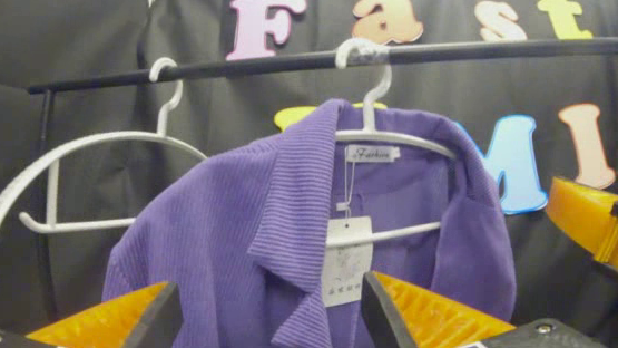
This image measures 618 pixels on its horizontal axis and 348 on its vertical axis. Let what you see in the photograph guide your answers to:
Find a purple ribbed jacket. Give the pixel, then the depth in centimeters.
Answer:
[262,298], 24.3 centimeters

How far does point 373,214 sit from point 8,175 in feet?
3.245

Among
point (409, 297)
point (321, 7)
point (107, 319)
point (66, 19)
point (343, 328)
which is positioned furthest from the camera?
point (321, 7)

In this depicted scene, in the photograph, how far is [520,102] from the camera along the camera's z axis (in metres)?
0.823

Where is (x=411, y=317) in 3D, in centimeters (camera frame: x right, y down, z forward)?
(3.9, 6.3, 12.2)

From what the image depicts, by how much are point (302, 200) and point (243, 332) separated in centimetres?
12.7

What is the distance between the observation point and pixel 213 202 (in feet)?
0.811

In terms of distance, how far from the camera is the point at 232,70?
358mm

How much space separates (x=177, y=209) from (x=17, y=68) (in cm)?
98.0

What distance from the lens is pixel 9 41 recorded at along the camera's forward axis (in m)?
0.700

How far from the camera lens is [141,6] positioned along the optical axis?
1.225 meters

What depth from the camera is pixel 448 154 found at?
34.5cm

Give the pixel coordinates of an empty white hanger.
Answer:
[72,184]

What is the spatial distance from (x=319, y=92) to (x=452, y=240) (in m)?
0.864

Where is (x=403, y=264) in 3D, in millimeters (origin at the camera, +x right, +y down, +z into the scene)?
(96, 107, 344)

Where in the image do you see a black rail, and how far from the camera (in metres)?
(440, 55), 0.315 metres

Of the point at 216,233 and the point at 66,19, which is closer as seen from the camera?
the point at 216,233

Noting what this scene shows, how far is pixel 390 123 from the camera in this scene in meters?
0.341

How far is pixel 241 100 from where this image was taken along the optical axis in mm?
1152

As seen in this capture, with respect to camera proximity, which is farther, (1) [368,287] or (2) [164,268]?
(2) [164,268]
